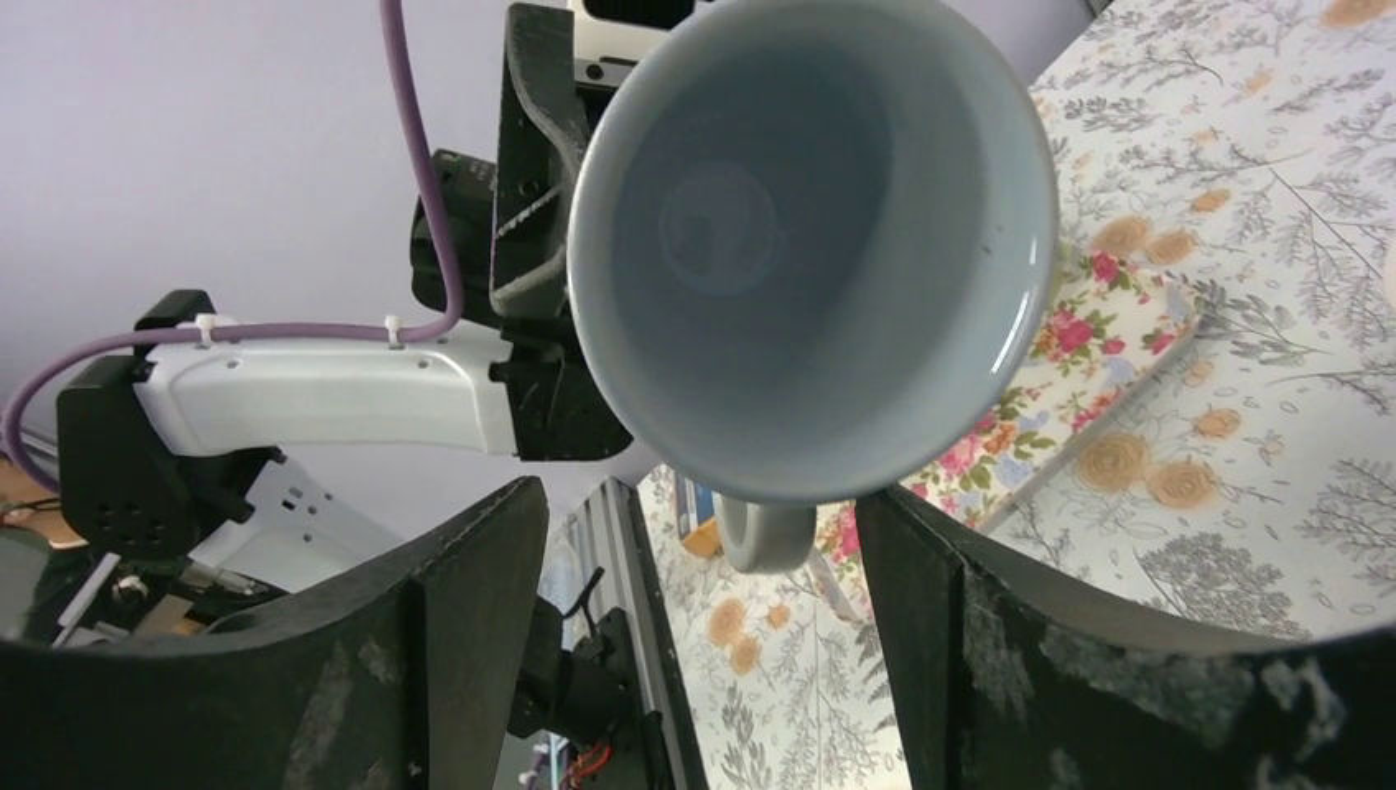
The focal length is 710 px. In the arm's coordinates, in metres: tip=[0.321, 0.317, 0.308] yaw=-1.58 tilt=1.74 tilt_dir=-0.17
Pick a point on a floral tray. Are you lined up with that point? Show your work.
Floral tray: pixel (1121, 316)
Going straight down, the gripper lands: below the picture
Error right in the picture ≈ 0.111 m
Error up in the picture ≈ 0.288 m
Picture right, in the arm's axes = (cos(yaw), sin(yaw)) = (cos(-1.58), sin(-1.58)) = (-0.009, -1.000)
Picture up, in the arm's axes = (-sin(yaw), cos(yaw)) = (1.000, -0.009)
Move = error right × picture right + error up × picture up = 0.111 × (-0.009, -1.000) + 0.288 × (1.000, -0.009) = (0.287, -0.114) m
Target = tip + move = (0.321, 0.317) + (0.287, -0.114) = (0.608, 0.203) m
Length of the move = √(0.287² + (-0.114)²) = 0.309 m
Lined up (within 0.02 m)? 0.309 ≥ 0.02, so no
